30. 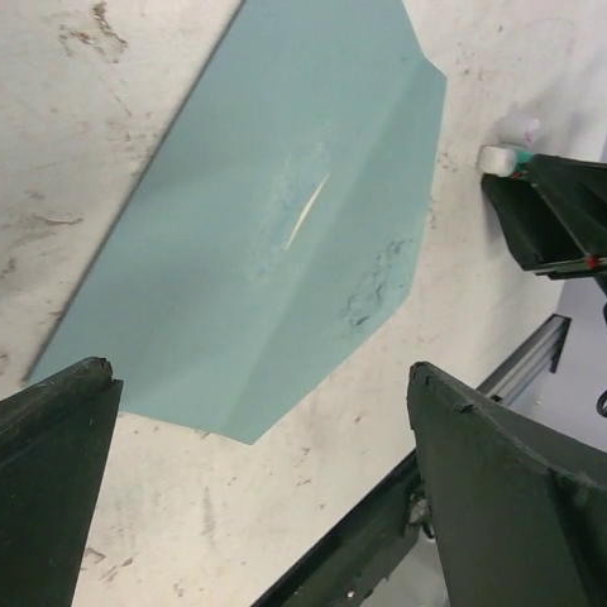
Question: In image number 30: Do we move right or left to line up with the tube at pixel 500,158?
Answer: right

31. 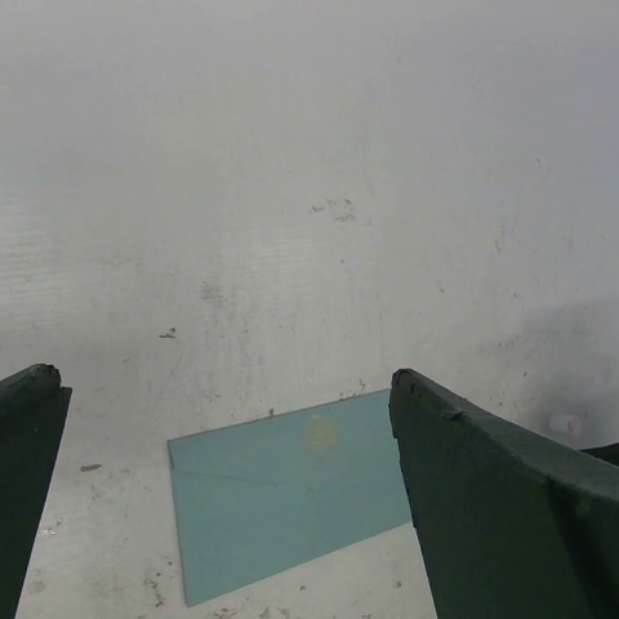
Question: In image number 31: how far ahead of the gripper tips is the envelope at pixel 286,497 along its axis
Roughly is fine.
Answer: 69mm

